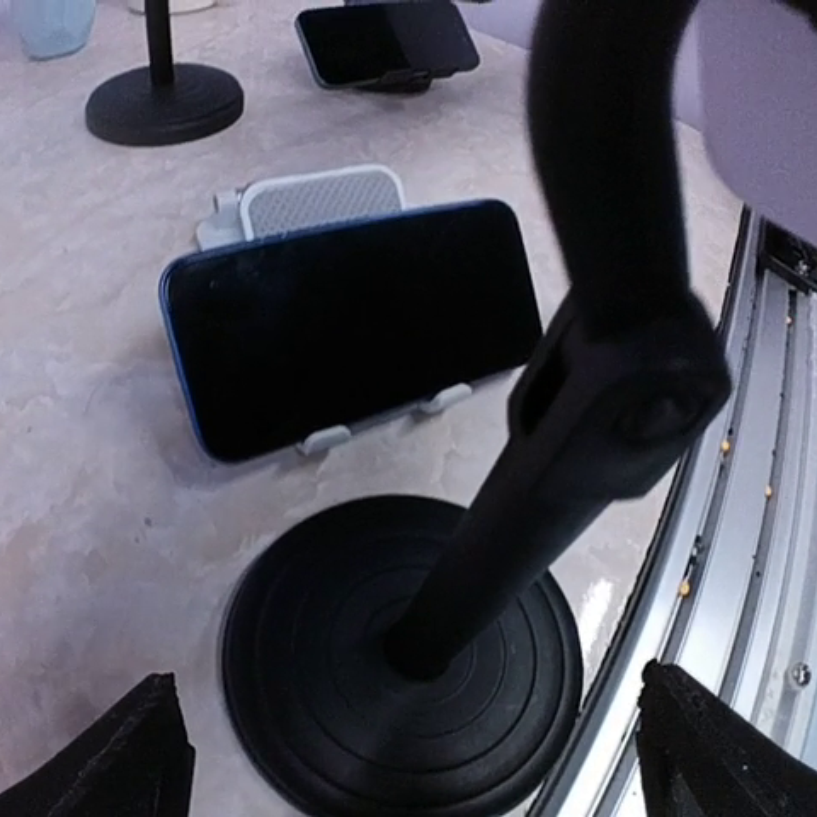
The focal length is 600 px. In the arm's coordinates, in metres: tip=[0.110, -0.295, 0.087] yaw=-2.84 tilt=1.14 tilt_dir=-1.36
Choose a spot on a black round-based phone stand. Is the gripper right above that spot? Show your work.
Black round-based phone stand: pixel (353, 739)
Spot straight below the gripper: (366, 749)
Error right in the image: about -0.003 m
Error up in the image: about 0.003 m
Image right, in the arm's axes = (cos(yaw), sin(yaw)) = (cos(-2.84), sin(-2.84)) = (-0.955, -0.297)
Image up, in the arm's axes = (-sin(yaw), cos(yaw)) = (0.297, -0.955)
Move = error right * image right + error up * image up = -0.003 * (-0.955, -0.297) + 0.003 * (0.297, -0.955) = (0.004, -0.002) m
New position = tip + move = (0.110, -0.295) + (0.004, -0.002) = (0.114, -0.297) m
Length of the move = sqrt(0.004^2 + (-0.002)^2) = 0.004 m
Lined up (within 0.02 m)? 0.004 < 0.02, so yes
